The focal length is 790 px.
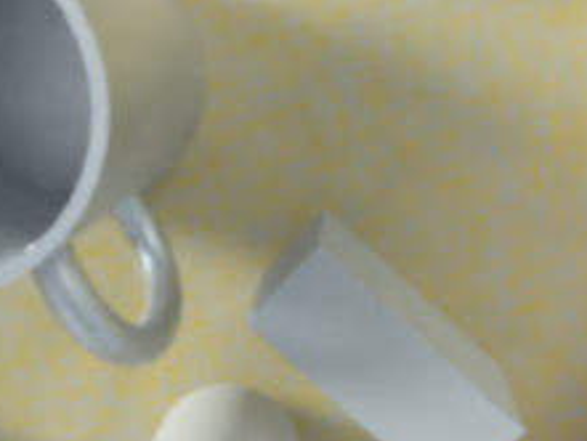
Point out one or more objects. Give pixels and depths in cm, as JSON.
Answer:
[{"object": "block", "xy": [386, 357], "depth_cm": 21.3}]

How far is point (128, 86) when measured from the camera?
163mm

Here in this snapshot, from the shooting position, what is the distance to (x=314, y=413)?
0.870 ft

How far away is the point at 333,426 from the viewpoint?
0.27 meters

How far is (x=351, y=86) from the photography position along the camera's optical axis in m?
0.24

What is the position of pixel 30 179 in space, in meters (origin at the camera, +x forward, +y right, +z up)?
(0.250, -0.079, 0.013)

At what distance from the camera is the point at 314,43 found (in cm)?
23.7

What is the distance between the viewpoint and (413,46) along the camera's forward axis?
0.23m

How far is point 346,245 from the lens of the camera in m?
0.23

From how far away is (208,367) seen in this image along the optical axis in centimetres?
26.5
